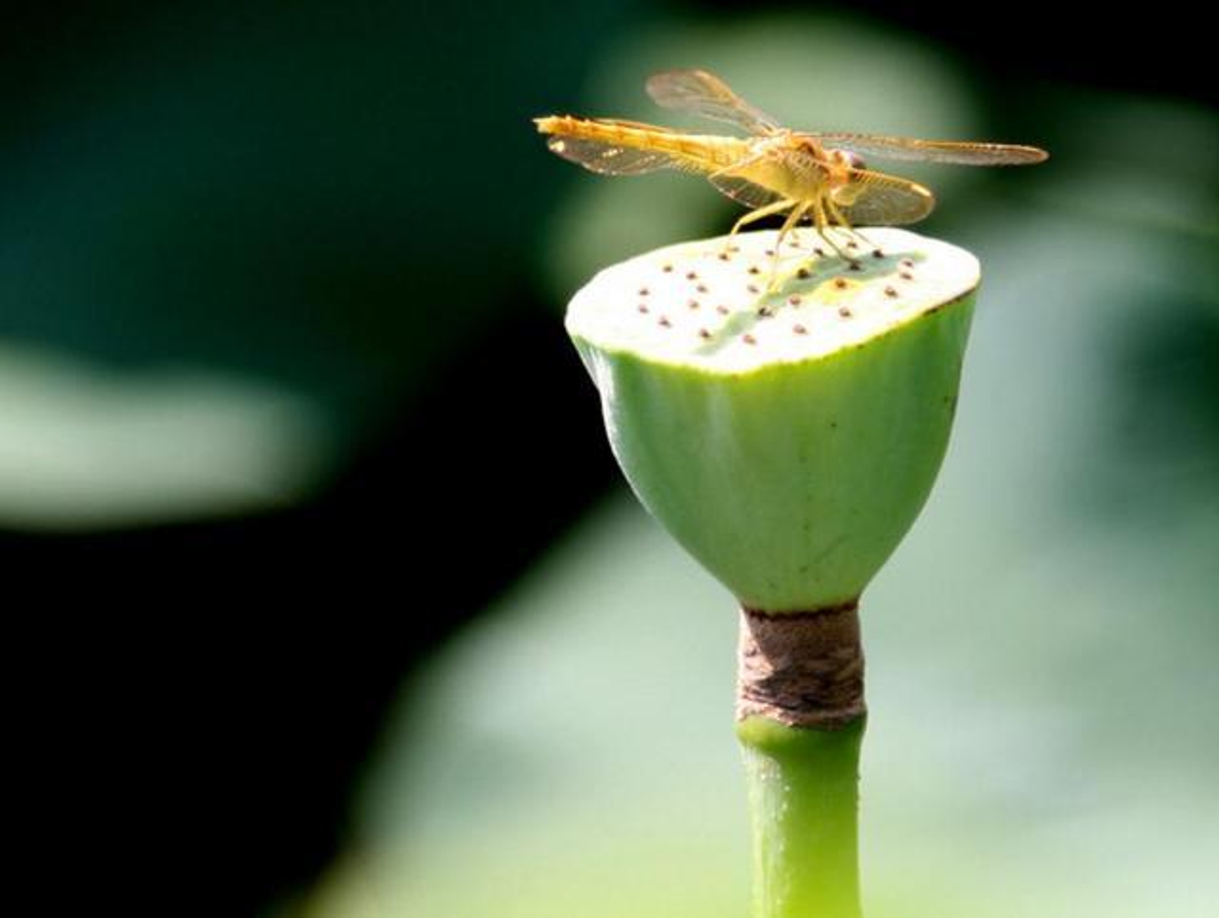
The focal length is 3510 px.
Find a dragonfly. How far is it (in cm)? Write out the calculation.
Location: (770, 159)
Edge pixels: (534, 120), (1044, 159)
Size in the image = sqrt((1044 - 534)^2 + (159 - 120)^2) = 511 px
Actual size: about 6.6 cm
Depth = focal length * actual size / size in the image = 3510 * 6.6 / 511 = 45.3 cm
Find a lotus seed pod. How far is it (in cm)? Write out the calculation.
Location: (779, 400)
Edge pixels: (566, 320), (939, 458)
Size in the image = sqrt((939 - 566)^2 + (458 - 320)^2) = 398 px
Actual size: about 4.3 cm
Depth = focal length * actual size / size in the image = 3510 * 4.3 / 398 = 37.9 cm
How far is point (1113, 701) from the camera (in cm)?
53.5
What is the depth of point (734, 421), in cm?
37.1
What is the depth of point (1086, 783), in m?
0.521
